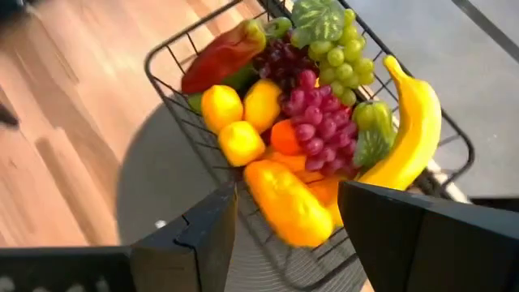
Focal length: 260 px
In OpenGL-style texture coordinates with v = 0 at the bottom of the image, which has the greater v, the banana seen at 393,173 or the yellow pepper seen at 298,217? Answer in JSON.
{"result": "the banana"}

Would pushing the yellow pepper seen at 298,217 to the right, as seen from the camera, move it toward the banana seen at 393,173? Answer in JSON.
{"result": "yes"}

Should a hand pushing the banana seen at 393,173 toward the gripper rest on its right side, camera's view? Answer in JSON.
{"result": "yes"}

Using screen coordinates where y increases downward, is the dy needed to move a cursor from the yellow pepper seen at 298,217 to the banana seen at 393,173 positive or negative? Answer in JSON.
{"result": "negative"}

